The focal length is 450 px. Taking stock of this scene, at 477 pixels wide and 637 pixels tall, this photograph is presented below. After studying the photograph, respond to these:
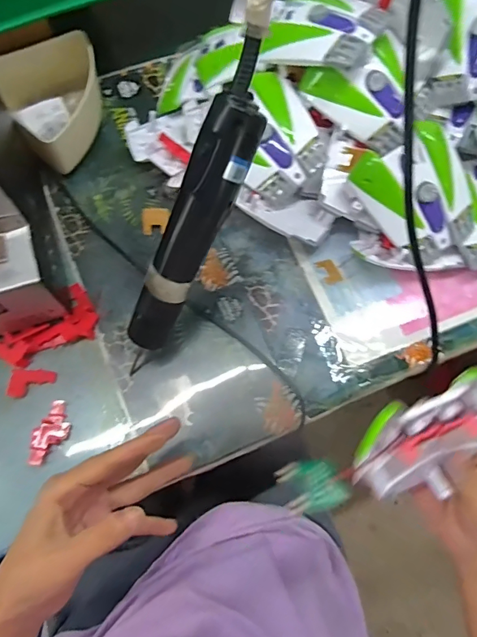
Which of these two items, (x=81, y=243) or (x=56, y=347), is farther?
(x=81, y=243)

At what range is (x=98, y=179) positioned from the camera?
1.543 ft

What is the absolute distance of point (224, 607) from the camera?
41.6 cm

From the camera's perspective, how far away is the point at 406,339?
41.9 cm

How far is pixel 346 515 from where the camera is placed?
43.05 inches

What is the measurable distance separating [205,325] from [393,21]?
32.1cm

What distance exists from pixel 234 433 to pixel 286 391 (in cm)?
5.9

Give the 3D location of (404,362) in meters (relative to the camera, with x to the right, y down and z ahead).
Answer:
(0.151, 0.040, 0.409)

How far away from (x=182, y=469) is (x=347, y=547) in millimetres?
901

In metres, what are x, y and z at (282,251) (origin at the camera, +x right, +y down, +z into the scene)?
(0.044, -0.067, 0.447)

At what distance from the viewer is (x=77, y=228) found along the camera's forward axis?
1.478ft

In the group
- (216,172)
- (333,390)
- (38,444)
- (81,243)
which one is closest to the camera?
(216,172)

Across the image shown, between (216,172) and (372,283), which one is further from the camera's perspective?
(372,283)

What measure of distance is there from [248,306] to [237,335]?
31 mm

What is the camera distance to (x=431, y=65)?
40.3cm

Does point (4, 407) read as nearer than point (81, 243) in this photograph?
Yes

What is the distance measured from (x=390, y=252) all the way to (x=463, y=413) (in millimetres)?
211

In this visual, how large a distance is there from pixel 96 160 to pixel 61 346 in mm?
208

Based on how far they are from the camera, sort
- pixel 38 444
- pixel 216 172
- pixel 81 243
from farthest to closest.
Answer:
pixel 81 243 → pixel 38 444 → pixel 216 172

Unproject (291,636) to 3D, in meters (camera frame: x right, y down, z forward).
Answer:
(0.047, 0.283, 0.400)

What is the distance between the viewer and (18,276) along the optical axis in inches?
13.53

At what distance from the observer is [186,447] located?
1.239 feet

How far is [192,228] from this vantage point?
0.320 meters
